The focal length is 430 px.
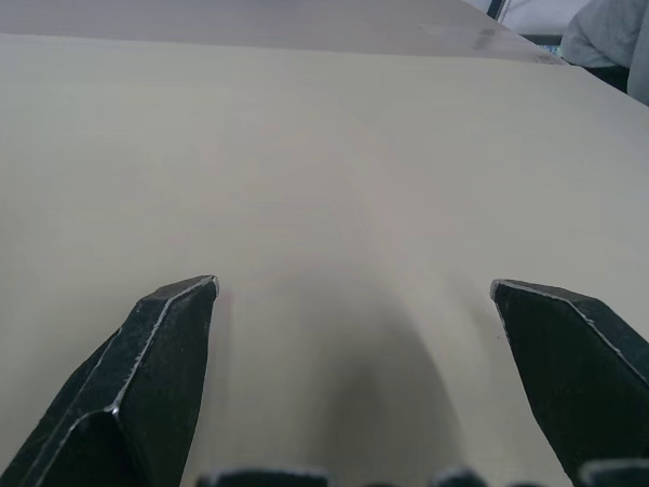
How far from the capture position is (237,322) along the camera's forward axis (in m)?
0.110

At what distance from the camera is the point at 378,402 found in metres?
0.101

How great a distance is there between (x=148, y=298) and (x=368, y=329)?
60mm

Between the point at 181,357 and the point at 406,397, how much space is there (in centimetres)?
5.5

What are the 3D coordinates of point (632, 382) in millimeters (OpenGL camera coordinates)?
(44, -20, -61)

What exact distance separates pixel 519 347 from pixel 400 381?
0.030 m

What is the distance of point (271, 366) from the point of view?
10.3cm

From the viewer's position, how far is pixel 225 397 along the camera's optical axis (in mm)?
96

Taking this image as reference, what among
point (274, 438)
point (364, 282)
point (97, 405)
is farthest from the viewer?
point (364, 282)

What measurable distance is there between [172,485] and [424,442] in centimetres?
5.4

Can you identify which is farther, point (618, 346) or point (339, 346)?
point (339, 346)

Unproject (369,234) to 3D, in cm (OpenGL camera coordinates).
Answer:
(1.5, 0.3, -14.1)

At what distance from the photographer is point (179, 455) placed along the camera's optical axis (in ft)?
0.236

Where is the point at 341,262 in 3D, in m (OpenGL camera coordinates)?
(0.005, -0.006, -0.130)

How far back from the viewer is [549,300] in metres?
0.080

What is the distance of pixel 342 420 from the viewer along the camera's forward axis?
0.097 meters

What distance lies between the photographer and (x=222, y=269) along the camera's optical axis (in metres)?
0.120

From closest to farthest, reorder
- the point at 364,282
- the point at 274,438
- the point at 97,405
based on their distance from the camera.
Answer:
the point at 97,405
the point at 274,438
the point at 364,282

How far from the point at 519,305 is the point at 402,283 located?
4.2cm

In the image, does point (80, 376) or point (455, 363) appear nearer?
point (80, 376)

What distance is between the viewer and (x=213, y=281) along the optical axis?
0.339ft

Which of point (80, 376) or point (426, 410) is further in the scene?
point (426, 410)
